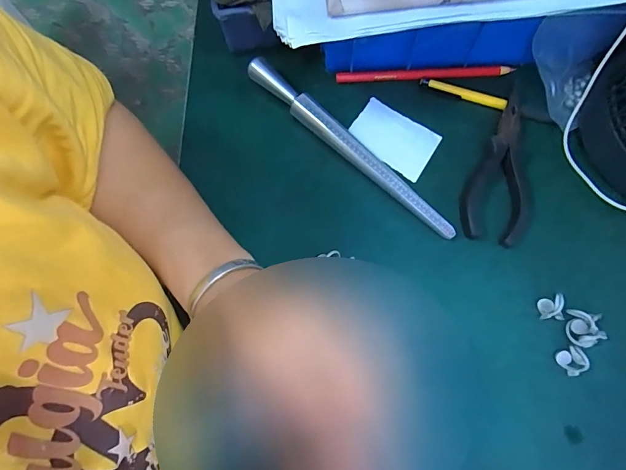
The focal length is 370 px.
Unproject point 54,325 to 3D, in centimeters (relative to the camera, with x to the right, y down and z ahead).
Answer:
(-10.6, 3.7, 15.3)

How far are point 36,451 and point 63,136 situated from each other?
0.148m

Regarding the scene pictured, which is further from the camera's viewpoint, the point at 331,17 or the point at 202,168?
the point at 202,168

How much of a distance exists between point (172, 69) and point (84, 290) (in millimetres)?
1290

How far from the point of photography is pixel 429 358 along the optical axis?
0.294 metres

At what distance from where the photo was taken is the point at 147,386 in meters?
0.197

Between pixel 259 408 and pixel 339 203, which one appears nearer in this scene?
pixel 259 408

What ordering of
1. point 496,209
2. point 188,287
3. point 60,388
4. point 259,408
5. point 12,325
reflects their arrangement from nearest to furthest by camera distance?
point 12,325, point 60,388, point 188,287, point 259,408, point 496,209

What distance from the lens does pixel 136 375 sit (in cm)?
19.0

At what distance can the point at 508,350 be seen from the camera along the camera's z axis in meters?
0.297

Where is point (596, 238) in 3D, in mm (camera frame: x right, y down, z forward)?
(242, 3, 318)

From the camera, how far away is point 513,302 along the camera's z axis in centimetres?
30.5

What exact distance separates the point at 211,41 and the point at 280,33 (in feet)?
0.436

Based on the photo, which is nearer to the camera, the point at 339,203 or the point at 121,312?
the point at 121,312

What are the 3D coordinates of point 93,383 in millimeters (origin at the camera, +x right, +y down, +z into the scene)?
(-101, 68, 171)

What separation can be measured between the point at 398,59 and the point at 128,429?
0.352m

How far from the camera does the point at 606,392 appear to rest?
283 mm

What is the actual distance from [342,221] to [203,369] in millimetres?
159

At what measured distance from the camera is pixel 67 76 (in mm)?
213

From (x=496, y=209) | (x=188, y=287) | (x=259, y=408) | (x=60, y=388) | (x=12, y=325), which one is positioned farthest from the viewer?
(x=496, y=209)

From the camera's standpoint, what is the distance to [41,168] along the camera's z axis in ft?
0.598

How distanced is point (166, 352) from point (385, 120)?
0.269 meters

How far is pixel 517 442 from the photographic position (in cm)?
27.5
